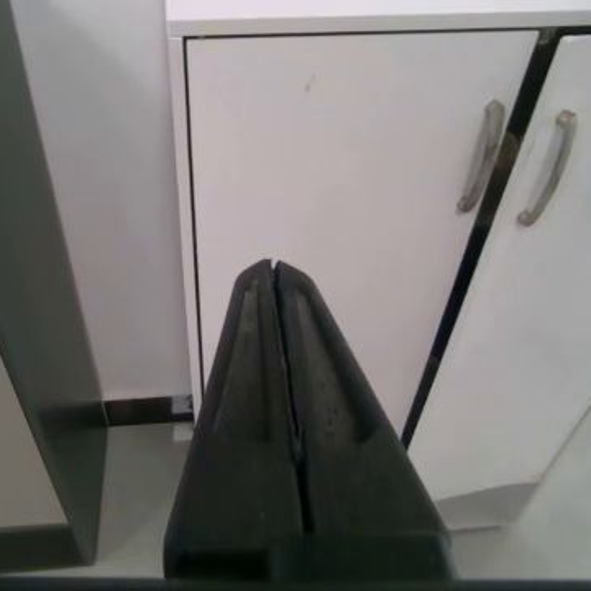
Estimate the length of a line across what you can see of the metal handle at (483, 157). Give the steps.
Physical span ≈ 8.9 cm
Edges: (468, 211), (500, 102)
Span in pixels = √((500 − 468)² + (211 − 102)²) = 114 px
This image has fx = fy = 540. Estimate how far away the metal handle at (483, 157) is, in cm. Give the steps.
Distance = focal length × physical span ÷ span in pixels = 540 × 8.9 ÷ 114 = 42.2 cm
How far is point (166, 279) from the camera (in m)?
0.733
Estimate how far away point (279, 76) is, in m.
0.385
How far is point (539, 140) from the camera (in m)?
0.429
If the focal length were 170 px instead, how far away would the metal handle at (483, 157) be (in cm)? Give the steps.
Distance = focal length × physical span ÷ span in pixels = 170 × 8.9 ÷ 114 = 13.3 cm
